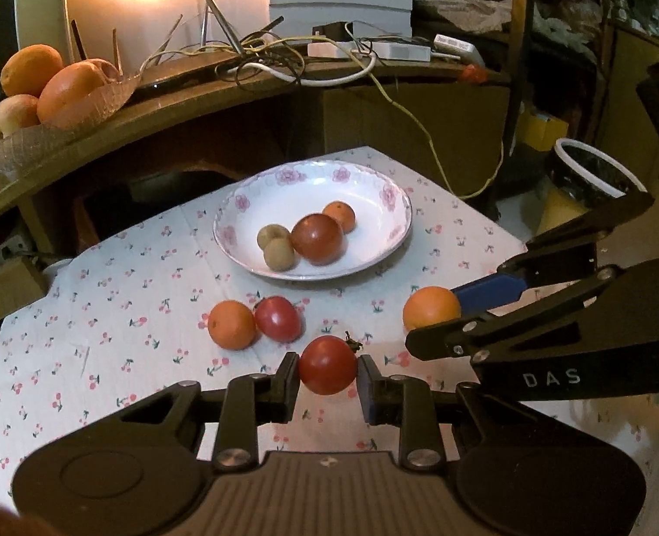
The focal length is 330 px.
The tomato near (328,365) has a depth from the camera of 141 mm.
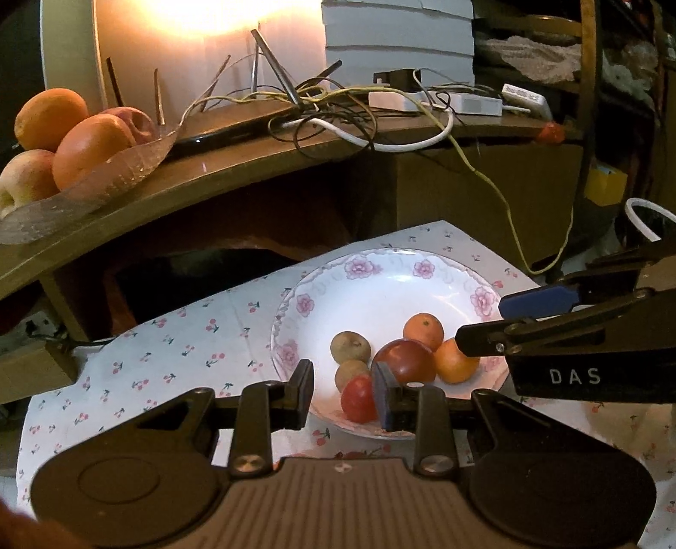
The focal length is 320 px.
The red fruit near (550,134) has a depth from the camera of 388 mm.
